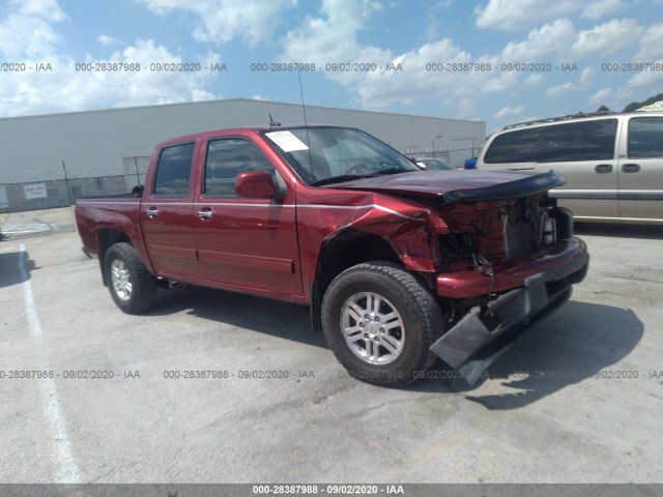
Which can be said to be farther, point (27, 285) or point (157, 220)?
point (27, 285)

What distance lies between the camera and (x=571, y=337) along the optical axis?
13.2 feet

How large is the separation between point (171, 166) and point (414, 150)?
157ft

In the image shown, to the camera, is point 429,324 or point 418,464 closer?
point 418,464

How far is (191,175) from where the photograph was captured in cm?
471

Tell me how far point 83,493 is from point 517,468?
2.21 meters

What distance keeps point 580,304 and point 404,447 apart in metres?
2.84

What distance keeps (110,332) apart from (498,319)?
12.9 ft

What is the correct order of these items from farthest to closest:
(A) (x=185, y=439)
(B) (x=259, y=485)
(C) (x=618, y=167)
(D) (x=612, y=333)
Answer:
(C) (x=618, y=167), (D) (x=612, y=333), (A) (x=185, y=439), (B) (x=259, y=485)

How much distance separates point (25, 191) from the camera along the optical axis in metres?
27.6

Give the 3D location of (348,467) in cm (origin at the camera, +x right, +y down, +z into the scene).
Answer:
(9, 115, 262)

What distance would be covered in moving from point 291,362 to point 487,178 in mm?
2041

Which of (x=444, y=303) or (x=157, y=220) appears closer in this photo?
(x=444, y=303)

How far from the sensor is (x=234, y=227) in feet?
13.8

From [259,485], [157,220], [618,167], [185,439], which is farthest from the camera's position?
[618,167]

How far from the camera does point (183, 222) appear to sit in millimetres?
4707

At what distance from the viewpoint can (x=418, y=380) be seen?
340 cm

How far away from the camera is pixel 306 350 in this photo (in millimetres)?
4211

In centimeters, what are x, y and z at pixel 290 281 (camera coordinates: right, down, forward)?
(-32, 25, 390)

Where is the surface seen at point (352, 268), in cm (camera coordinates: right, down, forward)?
(15, 14, 343)

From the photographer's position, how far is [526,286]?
3080 mm

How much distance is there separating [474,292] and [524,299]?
33 centimetres

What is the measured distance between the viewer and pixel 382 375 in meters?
3.35
